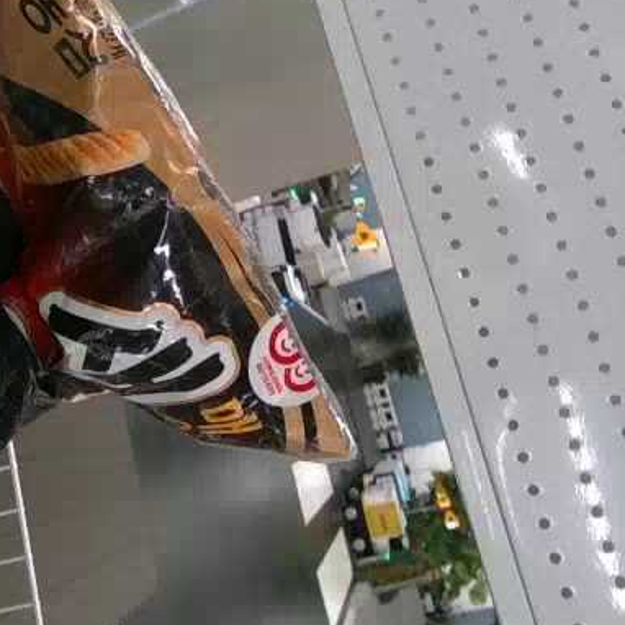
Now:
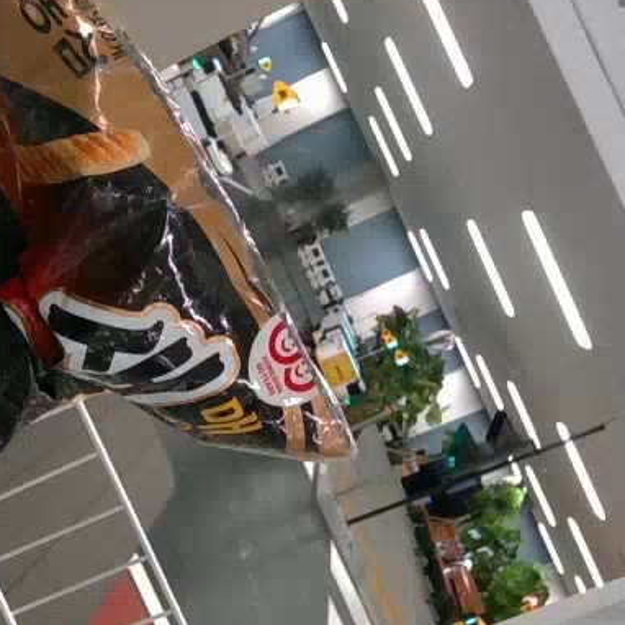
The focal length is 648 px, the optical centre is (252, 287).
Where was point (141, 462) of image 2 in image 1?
[128, 556]
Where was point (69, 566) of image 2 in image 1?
out of view
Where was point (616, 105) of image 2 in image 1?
[442, 318]
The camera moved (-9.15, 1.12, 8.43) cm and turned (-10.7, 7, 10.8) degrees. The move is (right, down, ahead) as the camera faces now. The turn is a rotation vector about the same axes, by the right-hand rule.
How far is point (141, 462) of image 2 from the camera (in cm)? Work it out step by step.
Same point in image 1: (128, 556)
Lens distortion: small
With the camera's turn undone = (128, 556) rotated by (10.7, -7, -10.8) degrees = (94, 453)
Shift in x = 94 − 141 = -47 px
Pixels from centre = 94 − 252 = -158 px
Depth = (focal length × move right − pixels from centre × move ahead) / shift = (648 × (-9.15) − (-158) × 8.43) / (-47) = (-5929.2 − (-1331.94)) / (-47) = -4597.26 / (-47) = 97.8 cm
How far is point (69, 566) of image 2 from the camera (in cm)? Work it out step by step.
Same point in image 1: out of view, so can't triangulate
Depth ≈ 70.0 cm
